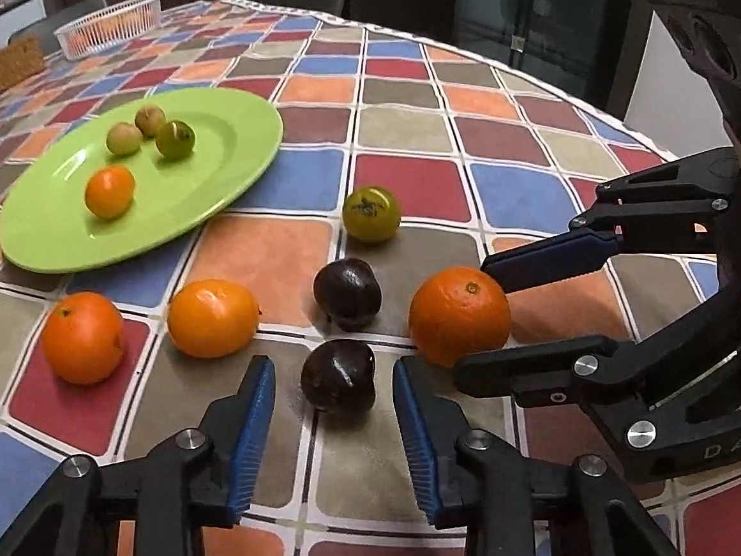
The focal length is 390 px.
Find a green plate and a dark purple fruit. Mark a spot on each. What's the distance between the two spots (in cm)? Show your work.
Green plate: at (48, 232), depth ~ 20.2 cm
Dark purple fruit: at (336, 381), depth ~ 12.6 cm
Offset across the image ~ 19.2 cm
Depth offset = 20.2 - 12.6 = 7.6 cm
Straight-line distance = sqrt(offset across the image**2 + depth offset**2) = sqrt(19.2**2 + 7.6**2) = 20.6 cm
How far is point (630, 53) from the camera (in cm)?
71.9
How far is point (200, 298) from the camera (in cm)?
14.4
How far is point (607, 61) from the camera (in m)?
0.849
